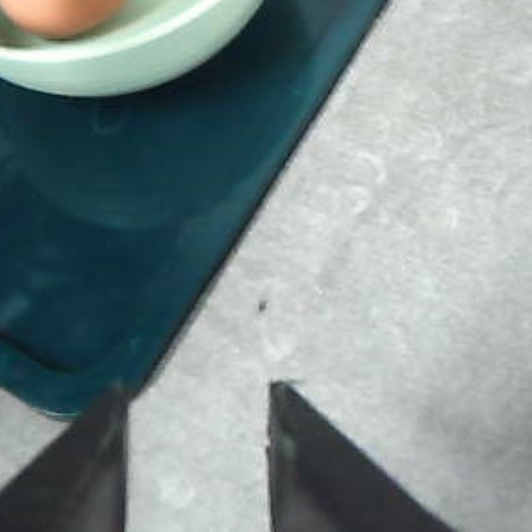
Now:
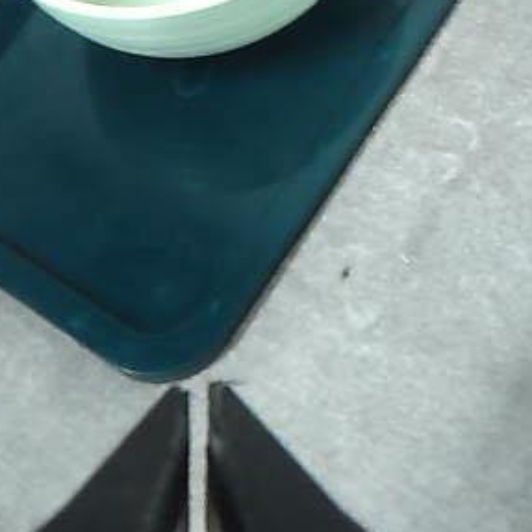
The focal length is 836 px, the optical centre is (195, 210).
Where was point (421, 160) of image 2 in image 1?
[332, 194]
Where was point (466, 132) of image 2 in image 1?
[373, 166]
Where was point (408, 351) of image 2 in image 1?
[323, 381]
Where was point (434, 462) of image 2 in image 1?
hidden
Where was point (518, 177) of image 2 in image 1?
[423, 209]
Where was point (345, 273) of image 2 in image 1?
[262, 306]
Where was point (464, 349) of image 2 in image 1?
[376, 378]
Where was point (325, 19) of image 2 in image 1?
[238, 58]
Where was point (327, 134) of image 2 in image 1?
[241, 170]
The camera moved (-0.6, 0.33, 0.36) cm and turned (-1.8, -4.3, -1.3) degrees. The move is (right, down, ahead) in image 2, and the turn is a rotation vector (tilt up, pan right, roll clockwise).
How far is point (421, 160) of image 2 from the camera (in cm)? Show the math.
Match in image 1: (332, 194)
Lens distortion: small
Without the rotation = (332, 194) rotated by (1.8, 4.3, 1.3) degrees = (398, 171)
Disparity in x = 398 - 421 = -23 px
Pixels from centre = 398 - 195 = 203 px
Depth = (focal length * move right - pixels from centre * move ahead) / disparity = (836 * (-0.6) - 203 * 0.36) / (-23) = (-501.6 - 73.08) / (-23) = -574.68 / (-23) = 25.0 cm
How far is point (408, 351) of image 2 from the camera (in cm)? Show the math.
Match in image 1: (323, 381)
Lens distortion: small
Without the rotation = (323, 381) rotated by (1.8, 4.3, 1.3) degrees = (383, 360)
Disparity in x = 383 - 408 = -25 px
Pixels from centre = 383 - 195 = 188 px
Depth = (focal length * move right - pixels from centre * move ahead) / disparity = (836 * (-0.6) - 188 * 0.36) / (-25) = (-501.6 - 67.68) / (-25) = -569.28 / (-25) = 22.8 cm
